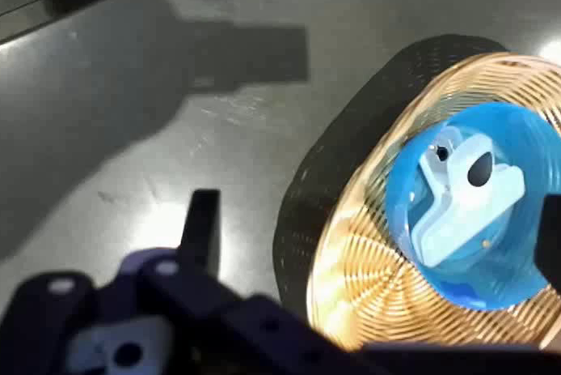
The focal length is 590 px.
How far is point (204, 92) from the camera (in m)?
0.348
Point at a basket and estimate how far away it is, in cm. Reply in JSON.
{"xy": [374, 303], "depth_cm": 36.7}
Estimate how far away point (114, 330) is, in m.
0.110
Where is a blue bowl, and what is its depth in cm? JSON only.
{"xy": [489, 279], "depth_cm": 37.2}
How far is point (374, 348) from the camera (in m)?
0.098
